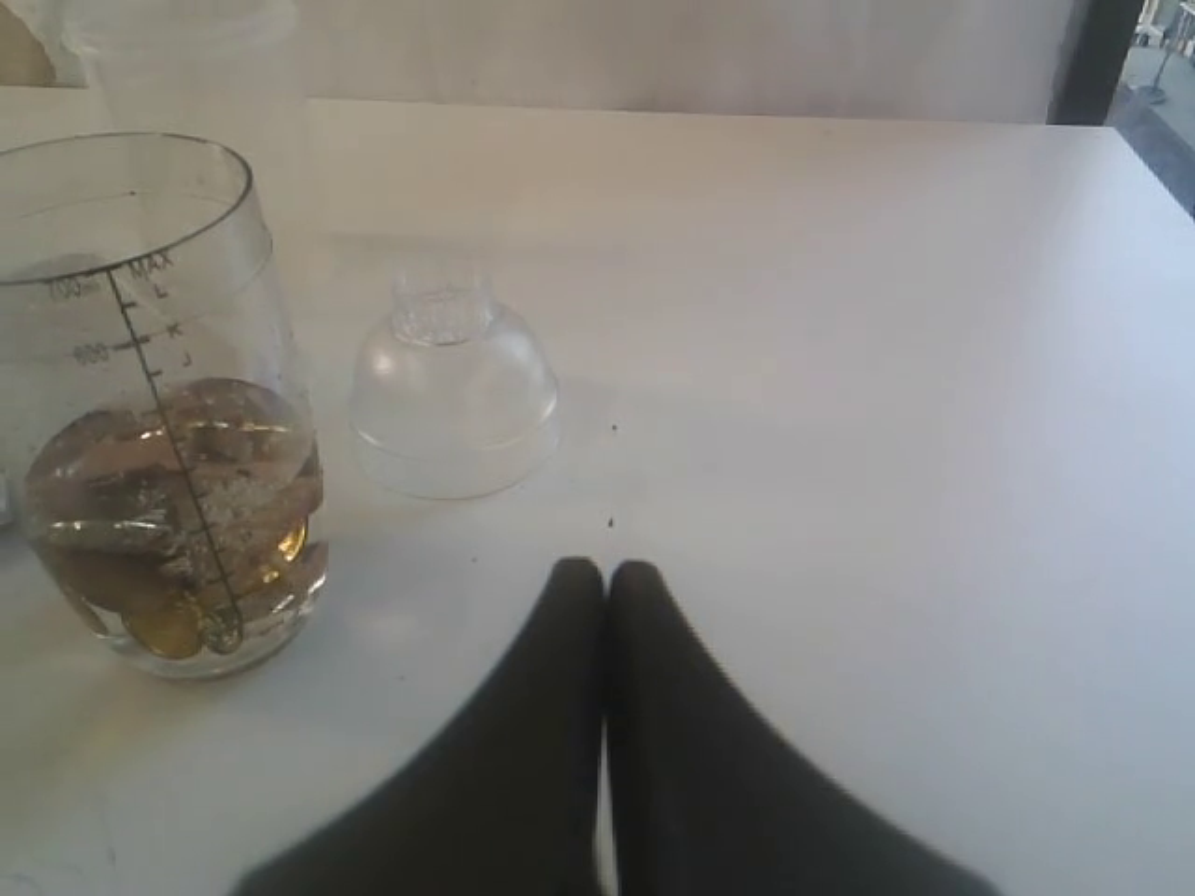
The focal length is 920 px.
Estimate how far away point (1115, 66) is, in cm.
67.0
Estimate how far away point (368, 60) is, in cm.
73.0
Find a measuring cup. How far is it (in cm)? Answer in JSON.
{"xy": [159, 456], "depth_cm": 23.9}
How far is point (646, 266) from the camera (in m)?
0.52
